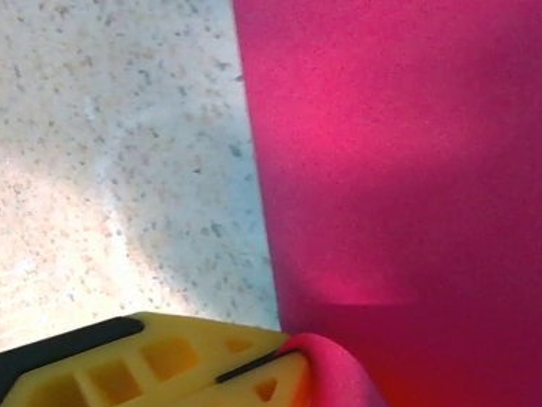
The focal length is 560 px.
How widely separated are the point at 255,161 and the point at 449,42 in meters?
0.06

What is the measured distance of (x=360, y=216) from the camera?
108mm

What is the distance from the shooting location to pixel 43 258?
0.30m

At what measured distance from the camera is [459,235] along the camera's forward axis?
0.297 feet

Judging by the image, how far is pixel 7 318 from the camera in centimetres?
42.3

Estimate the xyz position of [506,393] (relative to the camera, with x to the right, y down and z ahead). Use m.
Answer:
(0.040, 0.032, 0.090)

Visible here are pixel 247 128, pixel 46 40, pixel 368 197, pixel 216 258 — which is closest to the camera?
pixel 368 197

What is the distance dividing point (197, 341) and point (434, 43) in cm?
7.8

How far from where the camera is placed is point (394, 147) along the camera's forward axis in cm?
9.7

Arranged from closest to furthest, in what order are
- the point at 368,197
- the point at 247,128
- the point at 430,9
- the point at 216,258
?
the point at 430,9, the point at 368,197, the point at 247,128, the point at 216,258

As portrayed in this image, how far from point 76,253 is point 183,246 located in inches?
3.92

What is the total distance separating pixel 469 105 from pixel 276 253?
0.06 metres

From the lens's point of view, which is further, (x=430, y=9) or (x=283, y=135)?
(x=283, y=135)

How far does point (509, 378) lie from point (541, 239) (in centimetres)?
2.6

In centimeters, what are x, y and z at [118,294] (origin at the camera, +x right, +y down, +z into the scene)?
(-6.0, 3.6, 22.8)

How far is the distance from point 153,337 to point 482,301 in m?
0.07

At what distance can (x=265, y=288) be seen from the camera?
14.2 cm

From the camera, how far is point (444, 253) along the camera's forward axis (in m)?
0.09

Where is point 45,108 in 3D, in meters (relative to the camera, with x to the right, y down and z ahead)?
(-0.086, -0.036, 0.230)

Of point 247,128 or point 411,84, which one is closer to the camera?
point 411,84

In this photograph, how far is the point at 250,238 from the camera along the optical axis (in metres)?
0.14

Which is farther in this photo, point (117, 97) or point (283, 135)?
point (117, 97)

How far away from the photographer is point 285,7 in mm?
110
